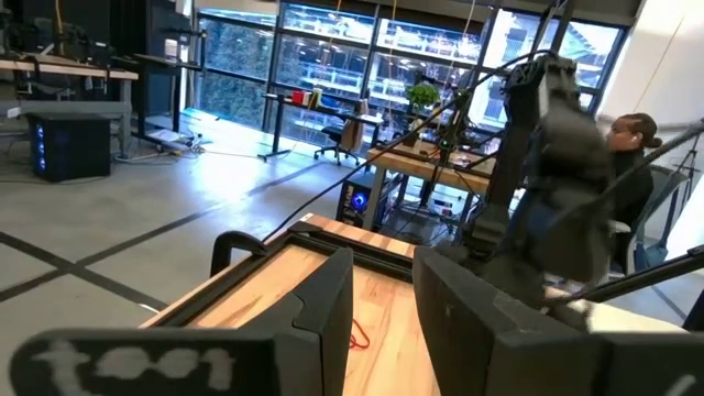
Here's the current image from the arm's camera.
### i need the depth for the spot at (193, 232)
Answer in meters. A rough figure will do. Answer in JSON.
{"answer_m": 2.52}

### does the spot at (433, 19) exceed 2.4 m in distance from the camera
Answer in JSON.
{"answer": true}

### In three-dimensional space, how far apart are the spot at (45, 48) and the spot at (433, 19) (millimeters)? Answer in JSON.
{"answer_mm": 4026}

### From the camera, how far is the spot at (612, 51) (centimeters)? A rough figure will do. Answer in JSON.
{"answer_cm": 408}

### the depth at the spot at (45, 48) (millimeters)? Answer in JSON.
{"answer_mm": 3074}

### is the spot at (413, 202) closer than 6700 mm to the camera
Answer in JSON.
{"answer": true}

